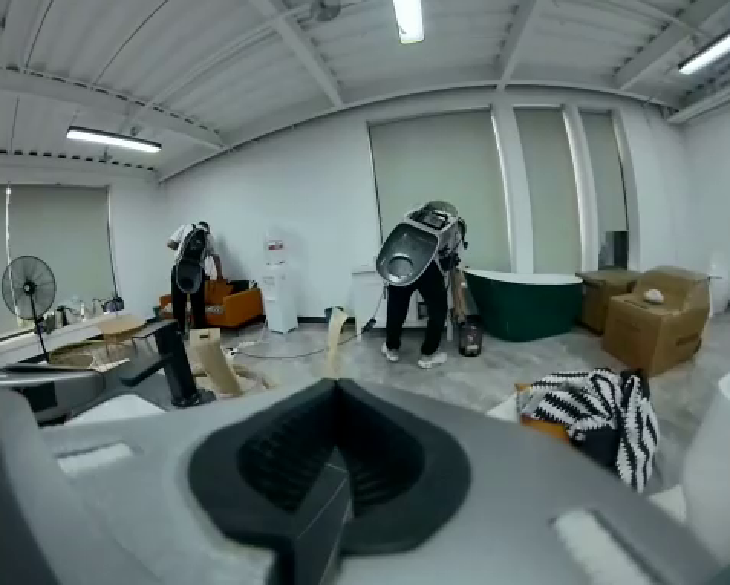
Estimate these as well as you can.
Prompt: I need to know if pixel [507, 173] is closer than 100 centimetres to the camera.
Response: no

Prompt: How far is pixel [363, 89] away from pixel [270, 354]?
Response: Around 321 centimetres.

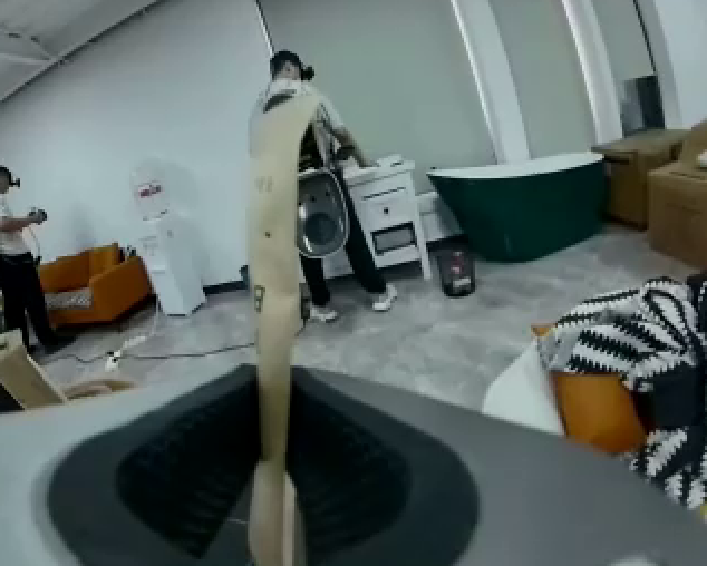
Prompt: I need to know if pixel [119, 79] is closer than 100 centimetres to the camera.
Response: no

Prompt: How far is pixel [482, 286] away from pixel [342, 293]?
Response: Around 96 centimetres.

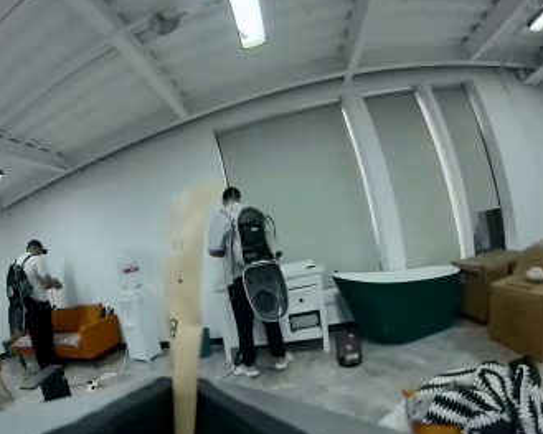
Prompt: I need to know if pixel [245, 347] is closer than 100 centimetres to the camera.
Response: no

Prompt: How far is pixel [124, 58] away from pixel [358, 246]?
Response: Around 305 centimetres.

